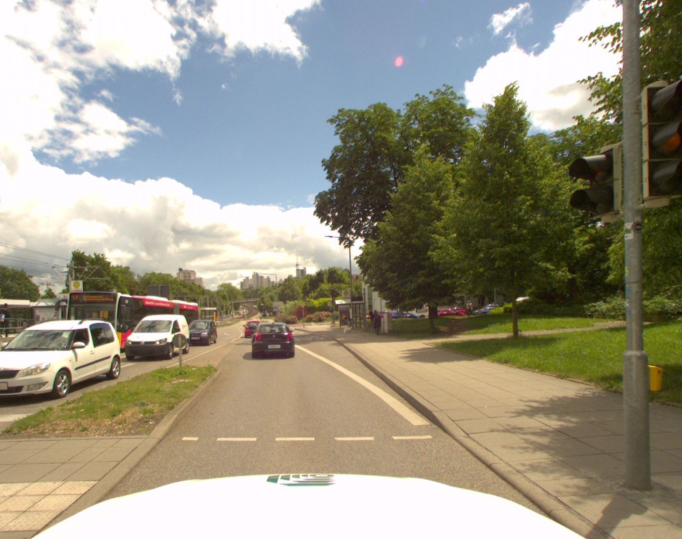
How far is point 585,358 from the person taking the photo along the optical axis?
9654 mm

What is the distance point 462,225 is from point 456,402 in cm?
955

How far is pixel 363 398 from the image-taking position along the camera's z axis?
7.60 meters

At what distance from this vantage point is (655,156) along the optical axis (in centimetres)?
348

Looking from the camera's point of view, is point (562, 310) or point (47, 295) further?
point (47, 295)

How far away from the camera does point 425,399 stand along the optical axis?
274 inches

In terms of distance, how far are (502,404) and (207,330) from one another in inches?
814

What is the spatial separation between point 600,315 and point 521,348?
703 inches

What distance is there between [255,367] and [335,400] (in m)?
5.88

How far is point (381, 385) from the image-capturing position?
9.01 meters

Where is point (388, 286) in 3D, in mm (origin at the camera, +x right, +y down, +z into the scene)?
(2517, 1015, 23719)

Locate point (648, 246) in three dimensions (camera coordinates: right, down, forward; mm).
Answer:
(4873, -301, 7331)

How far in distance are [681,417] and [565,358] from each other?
14.9 feet

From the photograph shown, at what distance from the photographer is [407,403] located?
23.8 feet

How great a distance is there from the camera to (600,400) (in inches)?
253

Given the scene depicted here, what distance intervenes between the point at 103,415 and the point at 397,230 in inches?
814

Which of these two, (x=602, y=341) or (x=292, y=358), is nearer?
(x=602, y=341)

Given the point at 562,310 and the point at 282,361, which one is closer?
the point at 282,361

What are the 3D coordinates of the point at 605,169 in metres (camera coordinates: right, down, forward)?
(2.16, -0.79, 3.83)

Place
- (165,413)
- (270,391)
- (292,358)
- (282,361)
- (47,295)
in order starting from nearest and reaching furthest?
(165,413) < (270,391) < (282,361) < (292,358) < (47,295)

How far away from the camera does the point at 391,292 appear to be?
23.8 metres

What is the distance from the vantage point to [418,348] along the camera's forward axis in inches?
637

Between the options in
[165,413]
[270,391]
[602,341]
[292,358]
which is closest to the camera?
[165,413]
